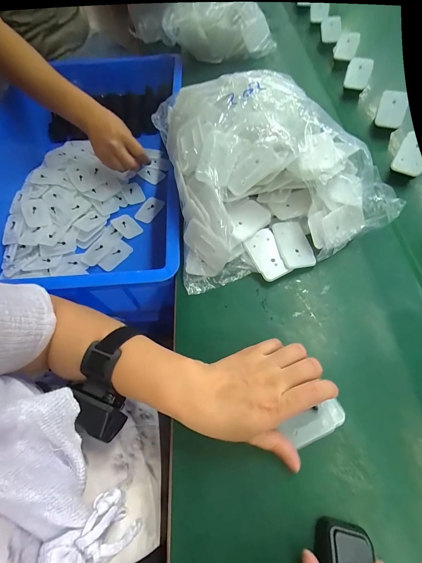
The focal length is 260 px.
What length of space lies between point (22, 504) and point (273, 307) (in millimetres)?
268

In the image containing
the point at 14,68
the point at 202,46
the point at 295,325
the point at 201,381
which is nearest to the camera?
the point at 201,381

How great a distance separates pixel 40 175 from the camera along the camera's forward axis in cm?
56.2

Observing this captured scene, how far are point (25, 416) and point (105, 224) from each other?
451mm

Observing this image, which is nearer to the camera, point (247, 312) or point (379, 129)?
point (247, 312)

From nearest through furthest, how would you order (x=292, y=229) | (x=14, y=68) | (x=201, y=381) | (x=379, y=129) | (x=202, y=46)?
1. (x=201, y=381)
2. (x=292, y=229)
3. (x=379, y=129)
4. (x=14, y=68)
5. (x=202, y=46)

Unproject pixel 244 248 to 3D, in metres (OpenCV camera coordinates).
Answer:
(0.044, -0.043, 0.342)

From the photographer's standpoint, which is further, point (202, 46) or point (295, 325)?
point (202, 46)

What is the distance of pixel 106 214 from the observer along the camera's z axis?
562 millimetres

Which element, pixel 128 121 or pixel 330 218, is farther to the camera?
pixel 128 121

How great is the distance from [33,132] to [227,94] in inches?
23.00

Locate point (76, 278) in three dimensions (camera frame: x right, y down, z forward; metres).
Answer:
(-0.176, -0.004, 0.343)

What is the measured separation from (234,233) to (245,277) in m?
0.057

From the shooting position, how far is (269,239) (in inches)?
13.47

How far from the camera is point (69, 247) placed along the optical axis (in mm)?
521

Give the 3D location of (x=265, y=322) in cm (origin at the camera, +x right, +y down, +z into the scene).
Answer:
(6.5, 4.9, 31.7)

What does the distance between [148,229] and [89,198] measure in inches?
5.77

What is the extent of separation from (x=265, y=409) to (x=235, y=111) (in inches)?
13.20

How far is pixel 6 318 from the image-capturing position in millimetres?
213

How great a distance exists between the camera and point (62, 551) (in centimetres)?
15.5

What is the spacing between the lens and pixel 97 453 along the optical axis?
263 millimetres

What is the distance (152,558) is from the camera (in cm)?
24.5

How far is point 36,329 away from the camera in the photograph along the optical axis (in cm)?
24.1
